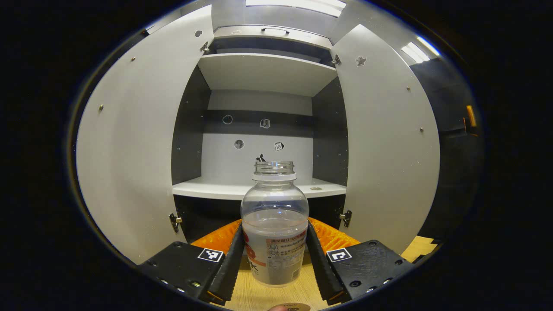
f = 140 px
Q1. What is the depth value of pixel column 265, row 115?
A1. Looks like 0.553m.

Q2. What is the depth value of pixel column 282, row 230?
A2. Looks like 0.098m.

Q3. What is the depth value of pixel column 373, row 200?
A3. Looks like 0.248m.

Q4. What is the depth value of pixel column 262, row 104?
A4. Looks like 0.549m.

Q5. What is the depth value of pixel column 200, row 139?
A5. Looks like 0.476m.

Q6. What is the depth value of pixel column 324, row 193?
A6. Looks like 0.325m.

